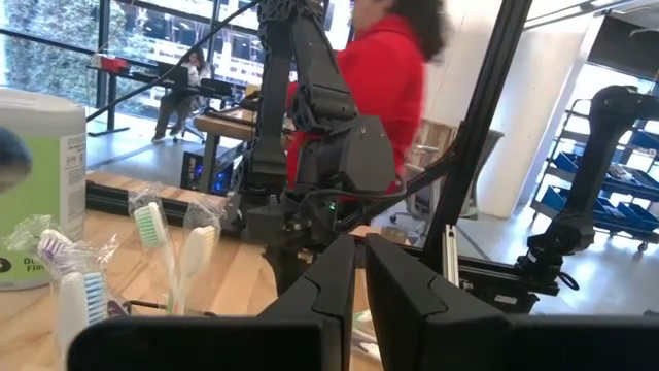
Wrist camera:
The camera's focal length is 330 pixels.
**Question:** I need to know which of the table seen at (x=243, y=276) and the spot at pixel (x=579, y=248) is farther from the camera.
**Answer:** spot at pixel (x=579, y=248)

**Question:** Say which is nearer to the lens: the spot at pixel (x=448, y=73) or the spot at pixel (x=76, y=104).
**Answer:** spot at pixel (x=76, y=104)

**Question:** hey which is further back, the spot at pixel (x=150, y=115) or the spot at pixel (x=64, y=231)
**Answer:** spot at pixel (x=150, y=115)

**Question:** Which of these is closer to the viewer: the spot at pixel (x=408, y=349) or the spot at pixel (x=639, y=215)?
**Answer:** spot at pixel (x=408, y=349)

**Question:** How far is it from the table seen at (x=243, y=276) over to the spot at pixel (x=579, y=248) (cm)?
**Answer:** 62.3

